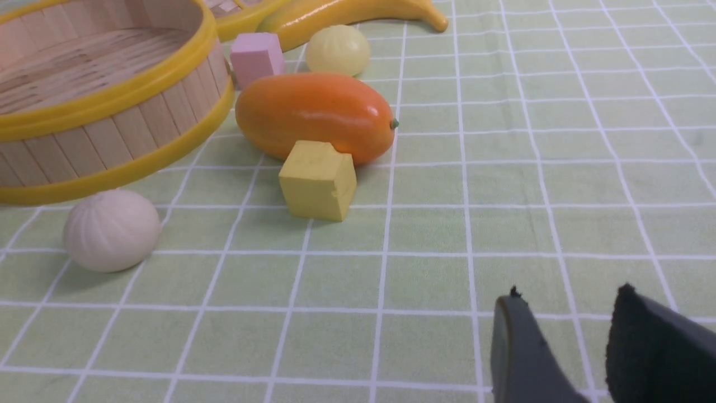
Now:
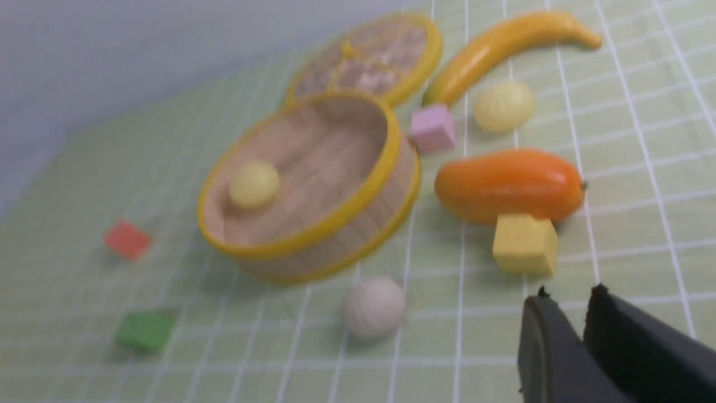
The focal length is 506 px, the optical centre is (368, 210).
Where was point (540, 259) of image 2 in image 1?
[329, 189]
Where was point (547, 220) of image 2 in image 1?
[348, 155]
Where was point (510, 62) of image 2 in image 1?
[358, 25]
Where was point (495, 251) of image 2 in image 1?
[282, 174]
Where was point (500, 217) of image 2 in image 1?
[298, 142]
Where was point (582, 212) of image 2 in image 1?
[387, 165]
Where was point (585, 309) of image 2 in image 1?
[366, 257]
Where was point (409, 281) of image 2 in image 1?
[174, 211]
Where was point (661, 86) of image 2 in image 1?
[489, 71]
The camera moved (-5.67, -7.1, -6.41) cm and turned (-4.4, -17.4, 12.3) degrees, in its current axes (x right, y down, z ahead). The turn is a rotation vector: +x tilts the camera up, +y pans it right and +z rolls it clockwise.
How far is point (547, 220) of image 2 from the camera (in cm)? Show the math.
Same point in image 1: (348, 155)
Lens distortion: small
Without the rotation = (348, 155) rotated by (4.4, 17.4, -12.3) degrees = (488, 102)
Parallax in y = 102 - 220 = -118 px
Pixels from centre = 102 - 210 = -108 px
Depth = (focal length × move down - pixels from centre × move ahead) / parallax = (506 × (-7.1) - (-108) × (-6.41)) / (-118) = (-3592.6 - 692.28) / (-118) = -4284.88 / (-118) = 36.3 cm
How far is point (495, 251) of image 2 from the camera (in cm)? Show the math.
Same point in image 1: (282, 174)
Lens distortion: small
Without the rotation = (282, 174) rotated by (4.4, 17.4, -12.3) degrees = (426, 138)
Parallax in y = 138 - 251 = -113 px
Pixels from centre = 138 - 210 = -72 px
Depth = (focal length × move down - pixels from centre × move ahead) / parallax = (506 × (-7.1) - (-72) × (-6.41)) / (-113) = (-3592.6 - 461.52) / (-113) = -4054.12 / (-113) = 35.9 cm
